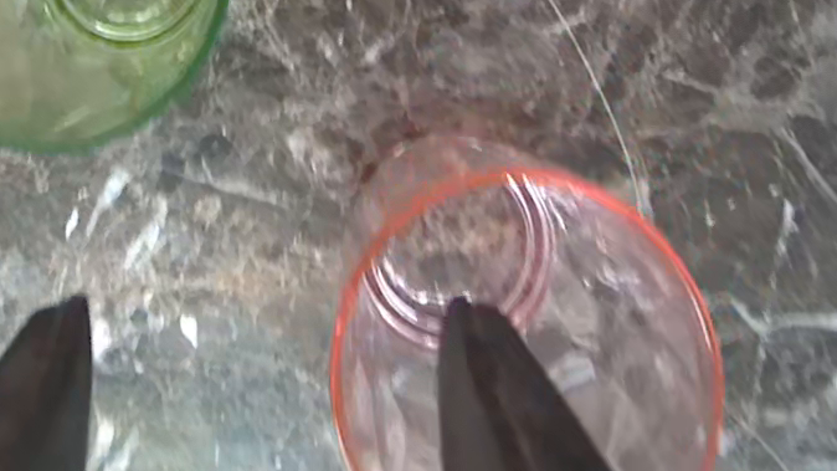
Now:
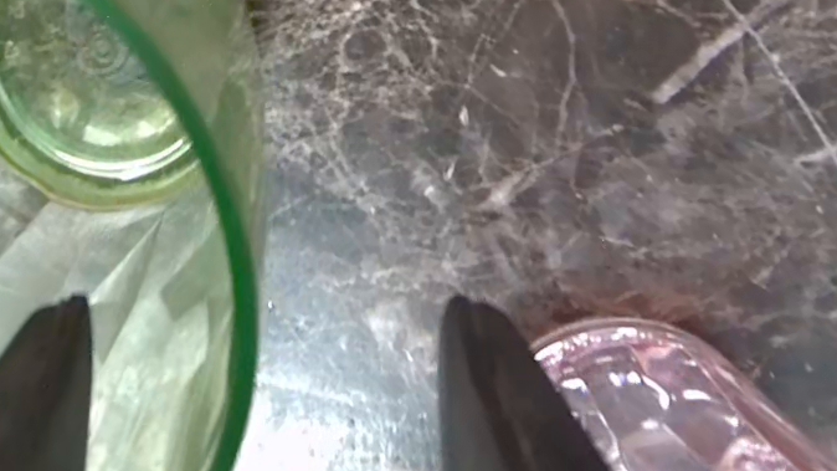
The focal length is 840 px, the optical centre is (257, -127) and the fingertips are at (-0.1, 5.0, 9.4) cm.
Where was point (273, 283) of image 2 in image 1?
[227, 117]
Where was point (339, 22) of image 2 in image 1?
out of view
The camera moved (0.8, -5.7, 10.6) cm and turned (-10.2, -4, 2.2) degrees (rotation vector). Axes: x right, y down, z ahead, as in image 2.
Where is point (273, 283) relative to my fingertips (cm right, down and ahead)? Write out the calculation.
In image 1: (227, 117)
Lens distortion: small
Corrected for the turn = (227, 117) rotated by (10.2, 4, -2.2) degrees = (292, -39)
Parallax in y = -39 - 283 = -322 px
Pixels from centre = -39 - (-127) = 88 px
Depth = (focal length * move down - pixels from centre * move ahead) / parallax = (840 * (-5.7) - 88 * 10.6) / (-322) = (-4788 - 932.8) / (-322) = -5720.8 / (-322) = 17.8 cm
Right of the camera: about 0.3 cm
Down from the camera: about 8.1 cm
From the fingertips = (right, down, depth) - fingertips = (0.3, 8.1, 17.8) - (-0.1, 5.0, 9.4) = (0.4, 3.1, 8.4) cm
Would the fingertips close on that exact spot? no
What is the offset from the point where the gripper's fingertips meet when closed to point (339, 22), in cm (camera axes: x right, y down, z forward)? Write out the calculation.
In image 1: out of view, so can't triangulate
Depth by eye: about 17.3 cm
Right of the camera: about 1.7 cm
Down from the camera: about 2.9 cm
From the fingertips = (right, down, depth) - fingertips = (1.7, 2.9, 17.3) - (-0.1, 5.0, 9.4) = (1.8, -2.1, 7.9) cm
Would the fingertips close on that exact spot? no
